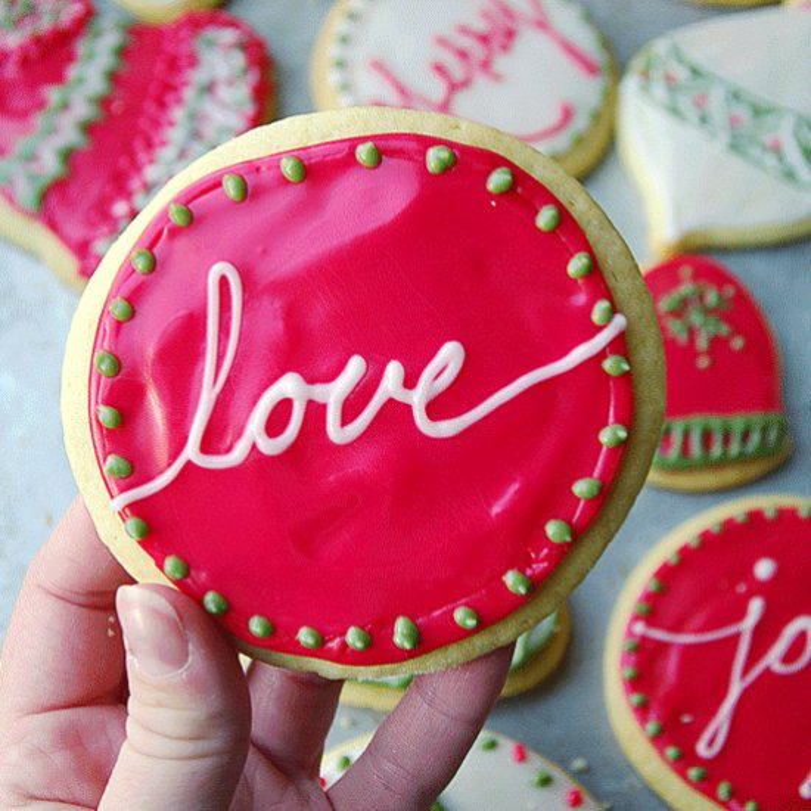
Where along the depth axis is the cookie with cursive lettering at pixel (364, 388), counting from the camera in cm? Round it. around 23 centimetres
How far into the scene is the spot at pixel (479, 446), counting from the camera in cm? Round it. around 23 centimetres
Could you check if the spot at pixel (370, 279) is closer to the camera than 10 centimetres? no
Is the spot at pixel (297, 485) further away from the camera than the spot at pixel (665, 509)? no
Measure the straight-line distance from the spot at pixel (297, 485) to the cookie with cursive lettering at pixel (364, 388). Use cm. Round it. around 2 centimetres
